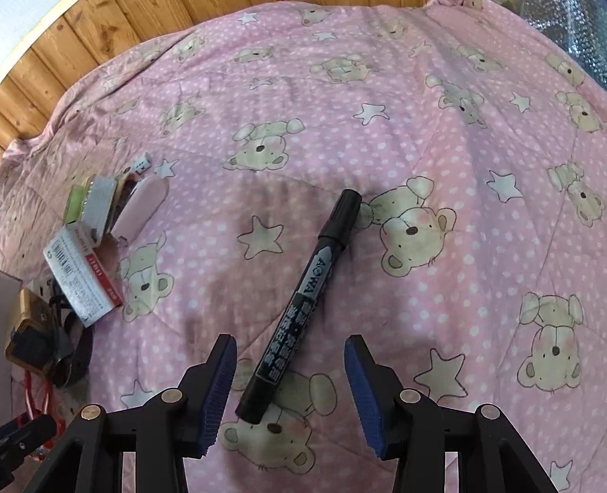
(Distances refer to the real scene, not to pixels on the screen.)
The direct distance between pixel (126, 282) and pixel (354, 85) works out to 9.7 in.
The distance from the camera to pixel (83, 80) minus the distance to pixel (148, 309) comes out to 6.3 in.
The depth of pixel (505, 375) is 4.1 in.
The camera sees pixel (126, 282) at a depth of 7.0 in.
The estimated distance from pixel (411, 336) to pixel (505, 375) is 2.3 in.
